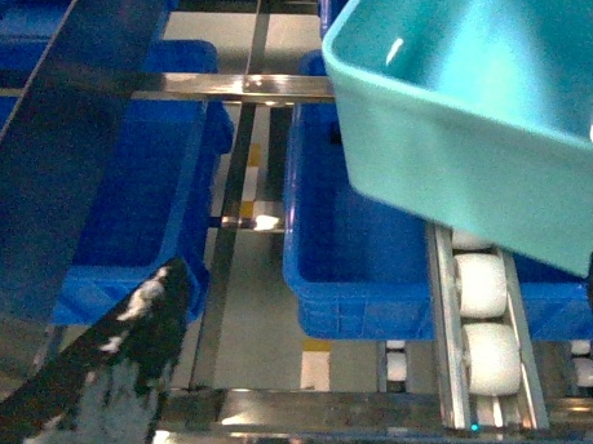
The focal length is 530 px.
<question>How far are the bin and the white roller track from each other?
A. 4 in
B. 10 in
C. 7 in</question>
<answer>C.</answer>
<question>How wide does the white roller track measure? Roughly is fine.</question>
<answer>1 in</answer>
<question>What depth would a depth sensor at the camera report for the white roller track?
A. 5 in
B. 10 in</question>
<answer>B.</answer>
